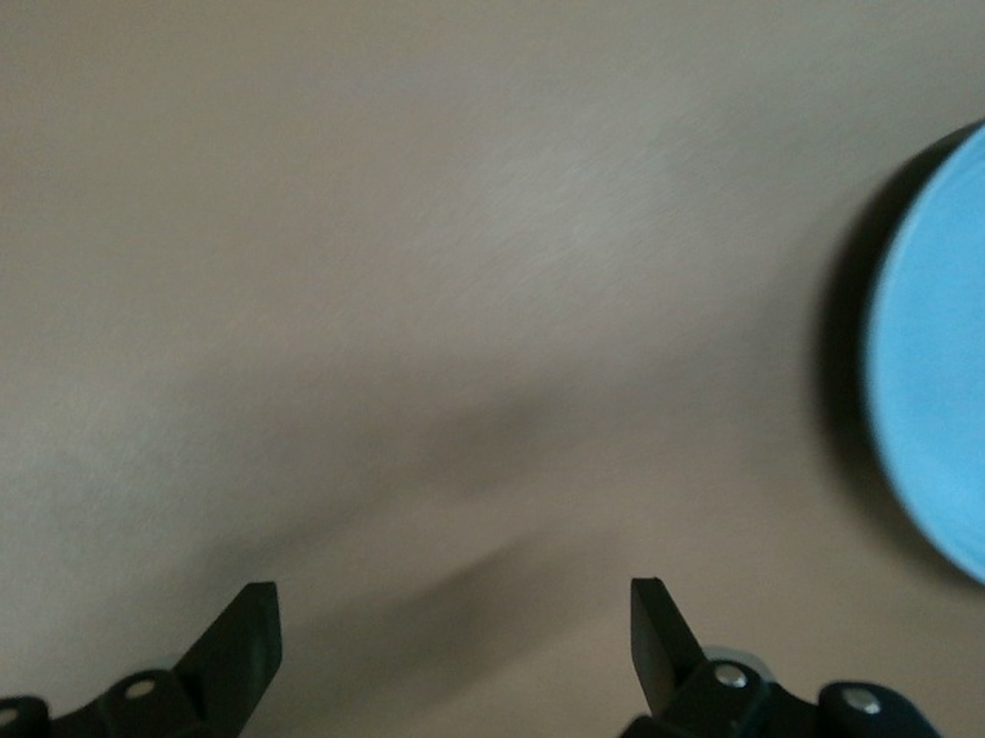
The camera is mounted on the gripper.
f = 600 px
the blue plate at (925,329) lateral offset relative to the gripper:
17.6 cm right
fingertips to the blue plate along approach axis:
6.8 cm
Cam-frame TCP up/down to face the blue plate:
up
